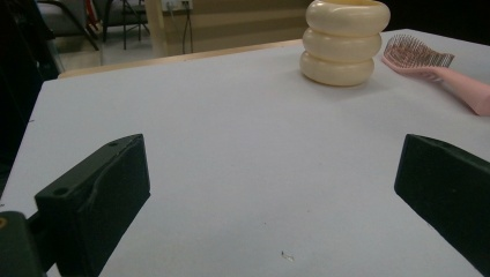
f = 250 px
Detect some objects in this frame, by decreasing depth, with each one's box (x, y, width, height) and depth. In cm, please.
1. dark chair: [37, 0, 61, 51]; 263.6 cm
2. pink hairbrush: [383, 35, 107, 80]; 42.0 cm
3. cream ribbed vase: [300, 0, 91, 87]; 30.9 cm

